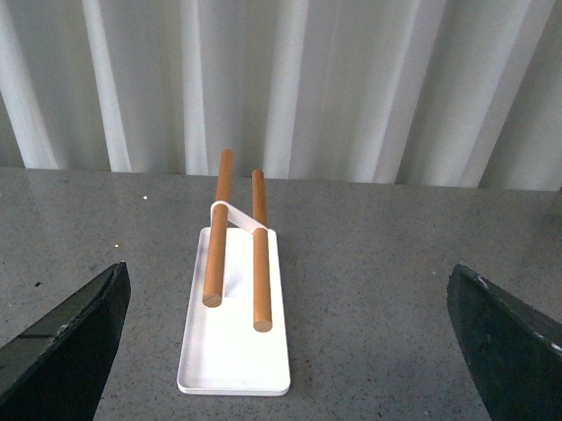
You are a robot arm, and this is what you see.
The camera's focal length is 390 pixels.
Relative to the gripper, the white tray at (227, 358) is on the left.
The scene depth at the white tray at (227, 358) is 389 mm.
To line the gripper up with the white tray at (227, 358) in its own frame, it must move 264 mm down.
